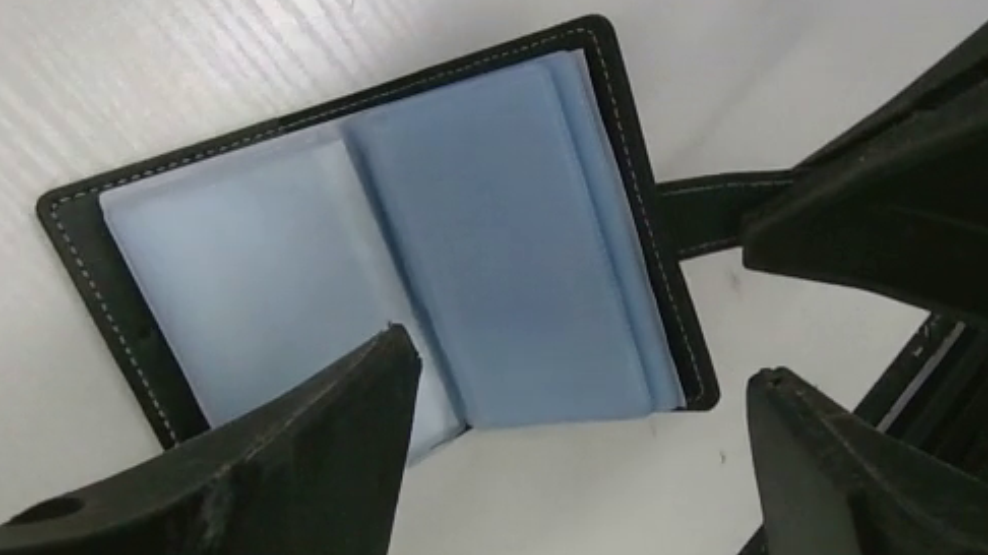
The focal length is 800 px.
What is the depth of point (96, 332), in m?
0.19
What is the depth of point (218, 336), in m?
0.19
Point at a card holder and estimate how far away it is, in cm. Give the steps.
Location: (464, 204)
Opposite edges: (122, 366), (656, 210)
Apparent size = √((656 − 122)² + (366 − 210)²) = 556 px
Actual size ≈ 13.3 cm
Depth = focal length × actual size / apparent size = 800 × 13.3 / 556 = 19.1 cm
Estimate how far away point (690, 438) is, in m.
0.29
